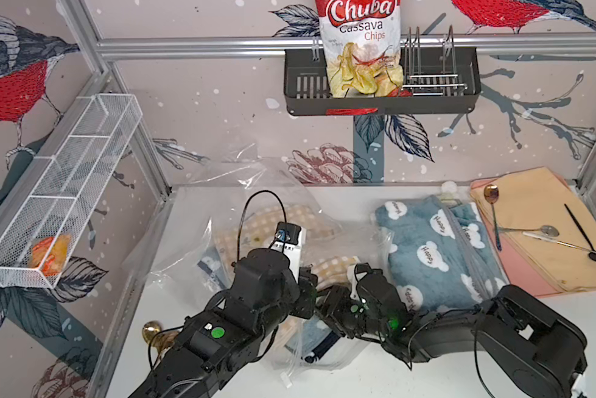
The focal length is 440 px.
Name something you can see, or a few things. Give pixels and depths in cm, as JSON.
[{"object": "orange item in basket", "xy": [50, 253], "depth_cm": 67.5}, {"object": "silver spoon", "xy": [550, 230], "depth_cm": 112.6}, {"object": "red cassava chips bag", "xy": [358, 9], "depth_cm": 83.1}, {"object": "black spoon", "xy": [594, 255], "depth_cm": 106.6}, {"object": "white wire mesh basket", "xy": [70, 180], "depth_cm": 81.7}, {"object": "beige folded cloth", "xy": [545, 217], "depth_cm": 116.0}]
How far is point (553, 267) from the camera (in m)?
1.053
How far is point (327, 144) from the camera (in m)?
1.201
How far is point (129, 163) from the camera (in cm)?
113.4
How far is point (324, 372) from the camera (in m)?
0.881
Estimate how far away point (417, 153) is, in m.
1.236
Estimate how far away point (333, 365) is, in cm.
89.1
